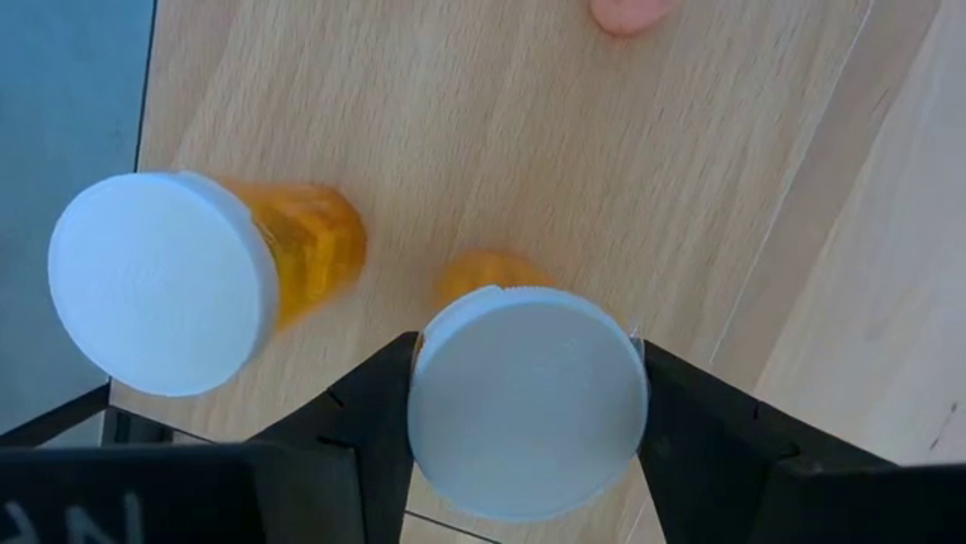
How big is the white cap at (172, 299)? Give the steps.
Physical span ≈ 4.3 cm
Edges: (112, 179), (215, 386)
Apparent span = sqrt((215 - 112)^2 + (386 - 179)^2) = 231 px
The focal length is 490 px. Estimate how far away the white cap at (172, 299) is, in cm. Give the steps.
Distance = focal length * physical span / apparent span = 490 * 4.3 / 231 = 9.1 cm
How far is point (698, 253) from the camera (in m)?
0.144
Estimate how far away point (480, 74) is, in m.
0.140
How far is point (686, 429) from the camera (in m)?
0.074
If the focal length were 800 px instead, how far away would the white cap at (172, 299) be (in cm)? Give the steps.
Distance = focal length * physical span / apparent span = 800 * 4.3 / 231 = 14.9 cm
